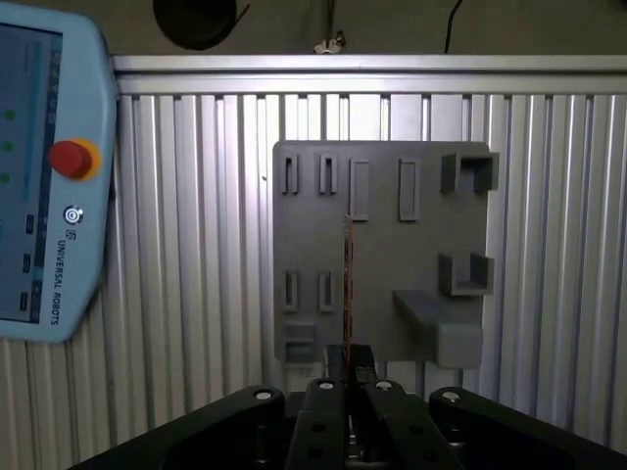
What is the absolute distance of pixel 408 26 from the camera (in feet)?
3.712

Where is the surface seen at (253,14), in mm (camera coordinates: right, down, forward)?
(-179, -662, 1129)

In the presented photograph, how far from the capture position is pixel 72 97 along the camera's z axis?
332mm

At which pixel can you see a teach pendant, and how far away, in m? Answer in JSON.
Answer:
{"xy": [44, 187], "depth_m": 0.342}

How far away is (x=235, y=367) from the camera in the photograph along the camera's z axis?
0.391 m

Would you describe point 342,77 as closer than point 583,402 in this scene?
Yes

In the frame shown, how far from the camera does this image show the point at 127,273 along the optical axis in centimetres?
38.0

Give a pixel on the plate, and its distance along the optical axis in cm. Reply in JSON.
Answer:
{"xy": [377, 250], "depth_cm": 37.4}

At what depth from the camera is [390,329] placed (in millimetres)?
384

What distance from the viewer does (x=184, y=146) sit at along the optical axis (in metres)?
0.370

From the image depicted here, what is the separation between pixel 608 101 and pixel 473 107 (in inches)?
5.20

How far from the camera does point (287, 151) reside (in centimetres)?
36.2

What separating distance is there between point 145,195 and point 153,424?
23.5cm

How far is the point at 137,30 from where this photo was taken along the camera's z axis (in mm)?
1137

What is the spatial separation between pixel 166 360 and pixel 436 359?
0.894ft

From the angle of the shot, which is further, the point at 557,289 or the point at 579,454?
the point at 557,289

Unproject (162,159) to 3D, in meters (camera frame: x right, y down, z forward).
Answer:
(-0.146, -0.077, 0.370)

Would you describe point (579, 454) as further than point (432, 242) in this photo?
No

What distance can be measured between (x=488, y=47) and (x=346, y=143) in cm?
103.8
